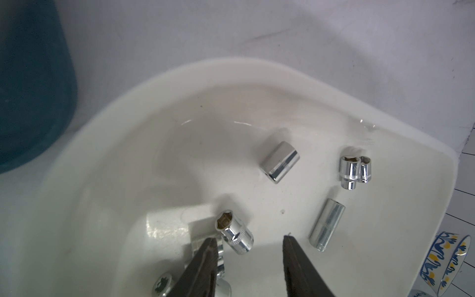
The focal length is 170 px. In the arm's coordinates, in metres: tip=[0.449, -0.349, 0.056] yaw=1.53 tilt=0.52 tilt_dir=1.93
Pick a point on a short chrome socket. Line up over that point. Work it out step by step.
Short chrome socket: at (230, 226)
Where the gripper would land: (227, 217)
Gap right in the image ≈ 0.000 m
Gap up in the image ≈ -0.005 m
Image right, in the arm's axes = (cos(yaw), sin(yaw)) = (cos(1.53), sin(1.53)) = (0.041, 0.999)
Image up, in the arm's axes = (-sin(yaw), cos(yaw)) = (-0.999, 0.041)
Move = gap right · image right + gap up · image up = 0.000 · (0.041, 0.999) + (-0.005) · (-0.999, 0.041) = (0.005, 0.000) m
New position = tip + move = (0.449, -0.349) + (0.005, 0.000) = (0.454, -0.349) m
Distance to move = √(0.005² + 0.000²) = 0.005 m
Already lined up (within 0.02 m)? 0.005 < 0.02, so yes
